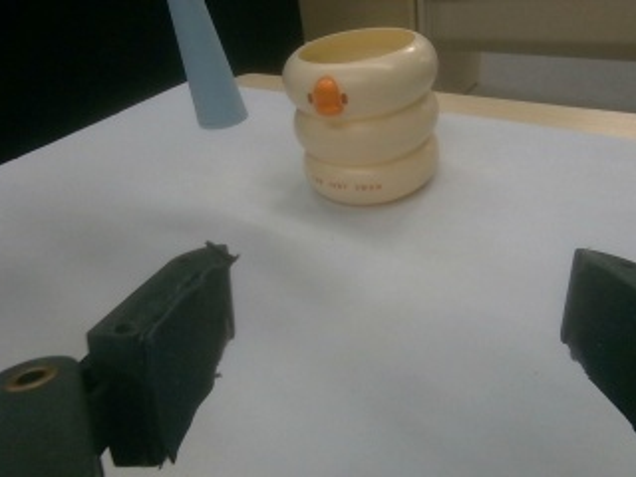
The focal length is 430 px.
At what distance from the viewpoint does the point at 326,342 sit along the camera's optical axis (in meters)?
0.221

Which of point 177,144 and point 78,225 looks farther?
point 177,144

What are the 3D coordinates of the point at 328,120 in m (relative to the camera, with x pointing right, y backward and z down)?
(0.008, -0.272, -0.074)

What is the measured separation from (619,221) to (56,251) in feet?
1.269

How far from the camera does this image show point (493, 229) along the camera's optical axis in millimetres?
265

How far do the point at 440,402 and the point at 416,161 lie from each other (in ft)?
0.547

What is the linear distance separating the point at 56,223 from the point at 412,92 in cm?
29.7

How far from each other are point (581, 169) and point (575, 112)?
6.16 inches

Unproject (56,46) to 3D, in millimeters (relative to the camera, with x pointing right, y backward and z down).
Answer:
(-417, -728, -308)

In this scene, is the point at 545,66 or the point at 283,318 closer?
the point at 283,318

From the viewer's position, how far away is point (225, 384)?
0.213 metres

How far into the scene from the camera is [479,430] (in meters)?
0.170

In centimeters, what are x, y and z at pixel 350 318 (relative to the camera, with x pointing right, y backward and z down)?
(1.8, -23.0, 4.3)

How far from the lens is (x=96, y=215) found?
364 millimetres

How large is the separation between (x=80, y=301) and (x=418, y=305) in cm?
21.0

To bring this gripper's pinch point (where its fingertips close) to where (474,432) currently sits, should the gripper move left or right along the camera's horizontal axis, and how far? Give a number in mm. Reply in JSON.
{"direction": "right", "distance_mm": 45}

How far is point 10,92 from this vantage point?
71.3 centimetres

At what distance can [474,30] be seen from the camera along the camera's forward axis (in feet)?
5.225

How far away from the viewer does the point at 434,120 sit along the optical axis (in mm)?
289

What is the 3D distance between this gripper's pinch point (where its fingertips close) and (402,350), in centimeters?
11.0

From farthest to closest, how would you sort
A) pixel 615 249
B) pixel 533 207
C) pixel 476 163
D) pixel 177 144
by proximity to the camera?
pixel 177 144 → pixel 476 163 → pixel 533 207 → pixel 615 249

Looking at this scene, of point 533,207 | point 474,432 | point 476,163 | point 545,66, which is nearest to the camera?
point 474,432

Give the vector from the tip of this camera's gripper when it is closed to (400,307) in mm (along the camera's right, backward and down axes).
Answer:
(26, -119, 28)

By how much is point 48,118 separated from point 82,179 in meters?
0.446

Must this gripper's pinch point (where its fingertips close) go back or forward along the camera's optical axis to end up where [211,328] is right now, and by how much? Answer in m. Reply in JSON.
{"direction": "back", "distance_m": 0.026}

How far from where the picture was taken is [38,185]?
1.395 feet

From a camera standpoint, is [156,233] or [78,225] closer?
[156,233]
